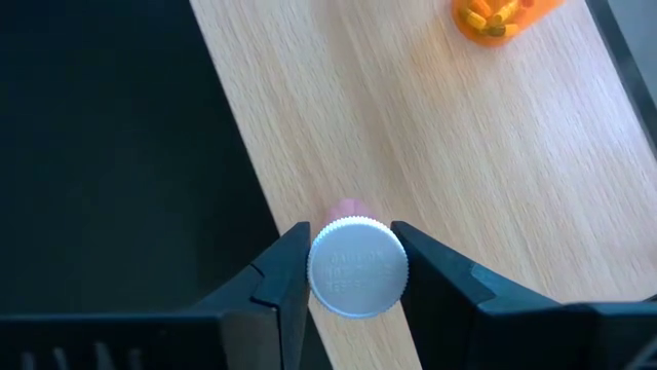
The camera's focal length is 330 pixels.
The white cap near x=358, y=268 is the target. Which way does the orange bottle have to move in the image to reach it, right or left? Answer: left
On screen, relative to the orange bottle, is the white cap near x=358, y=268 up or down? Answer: down
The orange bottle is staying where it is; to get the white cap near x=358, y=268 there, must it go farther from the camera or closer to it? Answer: farther
